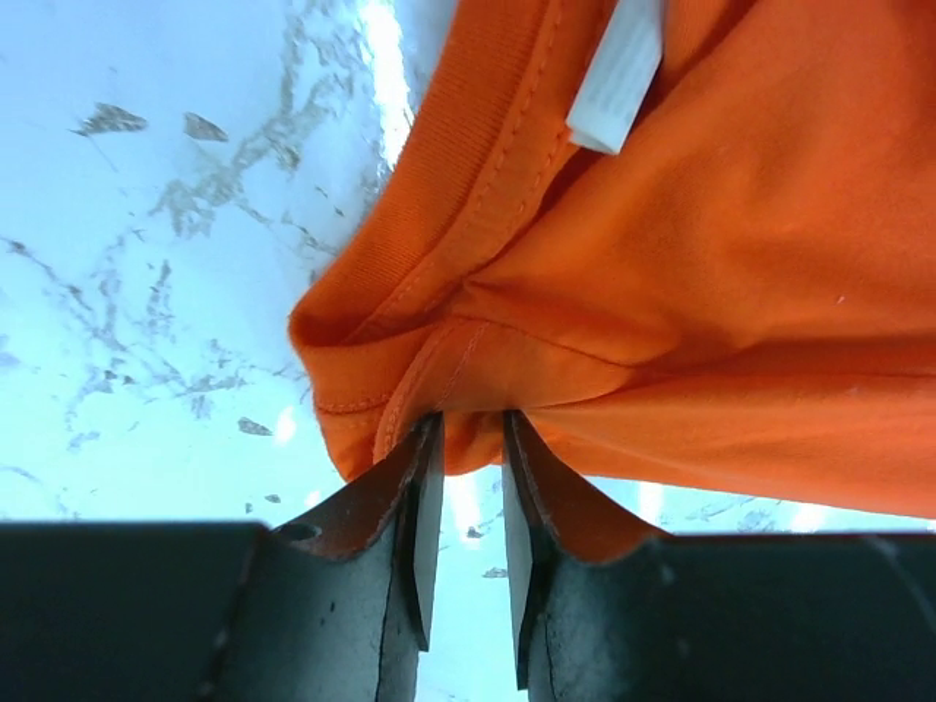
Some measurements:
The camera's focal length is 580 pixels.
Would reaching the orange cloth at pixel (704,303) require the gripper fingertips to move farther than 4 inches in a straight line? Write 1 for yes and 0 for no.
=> 0
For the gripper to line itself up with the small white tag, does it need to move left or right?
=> right
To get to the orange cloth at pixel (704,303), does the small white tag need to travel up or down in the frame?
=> down
